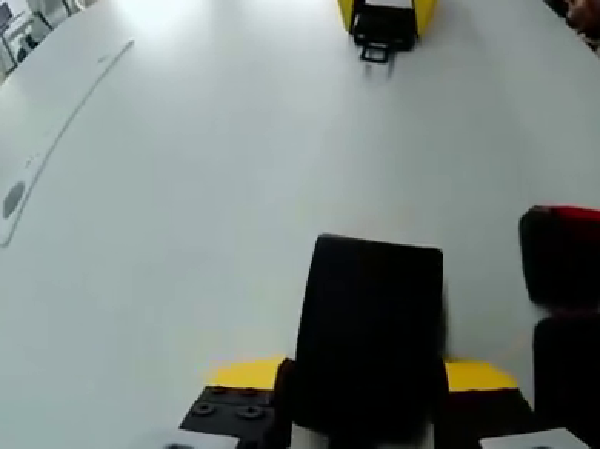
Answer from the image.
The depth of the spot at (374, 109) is 8.2 inches.
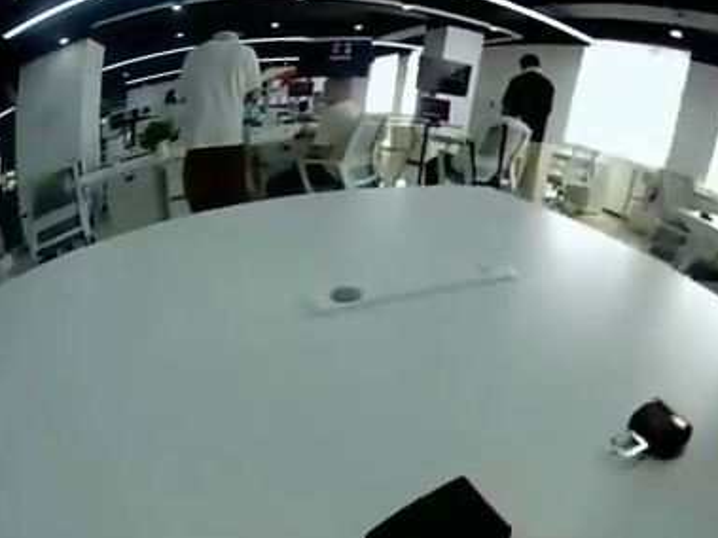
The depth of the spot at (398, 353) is 15.6 inches.
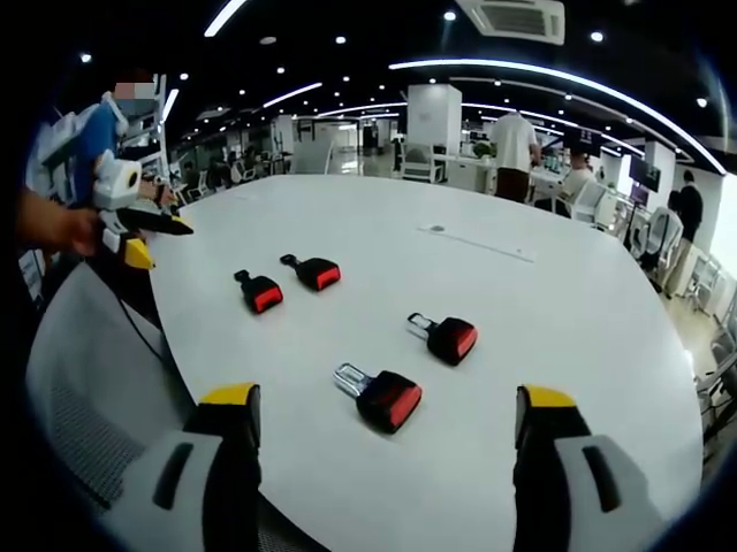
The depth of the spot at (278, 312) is 13.3 inches.
